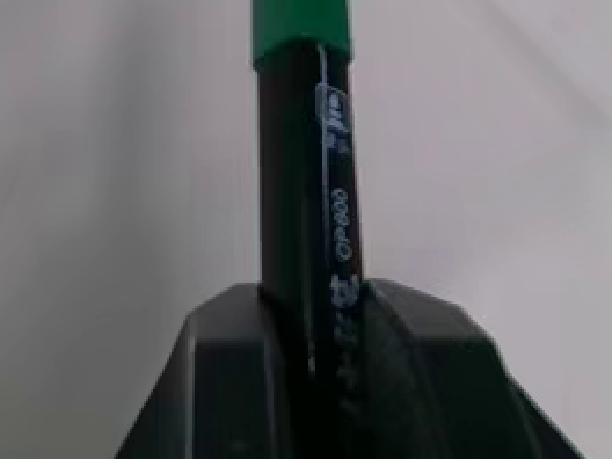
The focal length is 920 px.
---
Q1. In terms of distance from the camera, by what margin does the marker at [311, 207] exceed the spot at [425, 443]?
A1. 1.0 inches

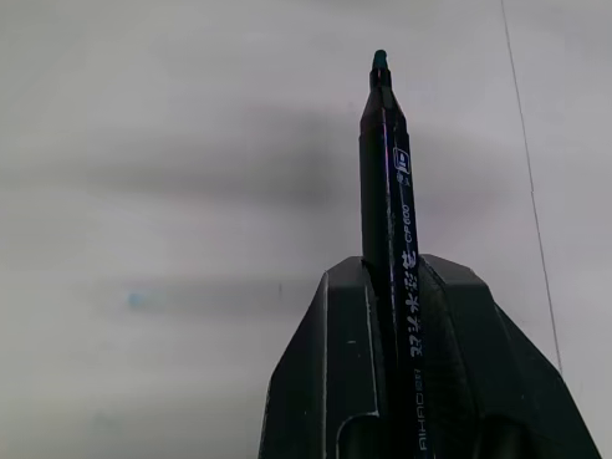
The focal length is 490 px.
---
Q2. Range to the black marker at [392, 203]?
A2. 3.7 inches

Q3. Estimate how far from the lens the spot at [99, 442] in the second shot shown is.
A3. 5.6 inches

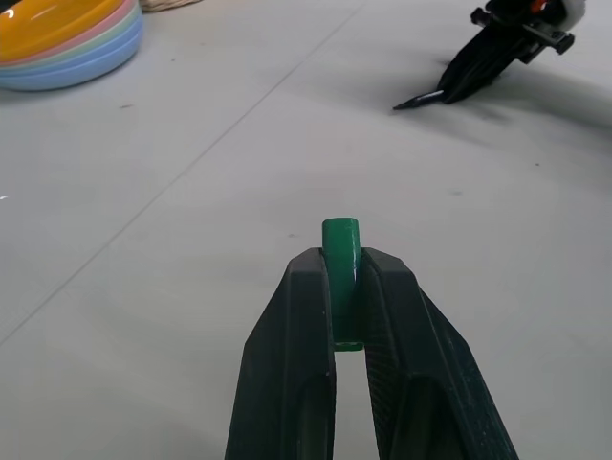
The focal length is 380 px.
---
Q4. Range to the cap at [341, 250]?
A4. 3.6 inches

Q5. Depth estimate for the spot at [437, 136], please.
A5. 11.6 inches

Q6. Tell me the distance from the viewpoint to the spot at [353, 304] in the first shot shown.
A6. 3.5 inches

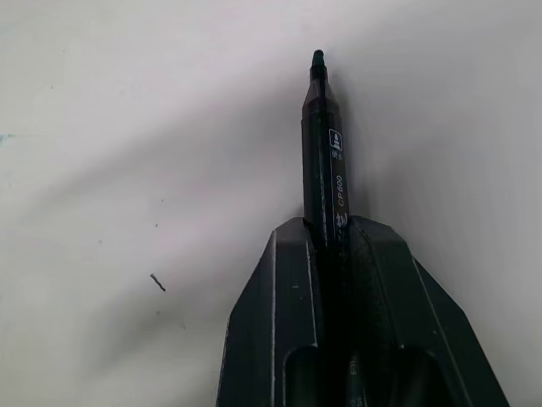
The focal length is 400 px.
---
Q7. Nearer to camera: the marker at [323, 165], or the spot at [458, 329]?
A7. the spot at [458, 329]

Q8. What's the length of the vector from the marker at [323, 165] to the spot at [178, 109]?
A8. 1.9 inches

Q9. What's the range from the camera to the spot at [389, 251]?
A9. 2.8 inches

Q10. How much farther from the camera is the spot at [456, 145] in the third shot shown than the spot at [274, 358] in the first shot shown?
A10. 8.4 inches

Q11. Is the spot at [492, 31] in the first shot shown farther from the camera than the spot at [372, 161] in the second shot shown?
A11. yes

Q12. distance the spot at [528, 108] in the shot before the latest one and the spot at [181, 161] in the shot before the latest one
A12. 11.4 inches

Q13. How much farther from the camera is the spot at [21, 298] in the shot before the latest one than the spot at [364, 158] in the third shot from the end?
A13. 4.7 inches

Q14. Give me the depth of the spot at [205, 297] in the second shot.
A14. 6.5 inches

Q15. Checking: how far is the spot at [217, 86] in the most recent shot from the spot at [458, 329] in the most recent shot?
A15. 3.5 inches

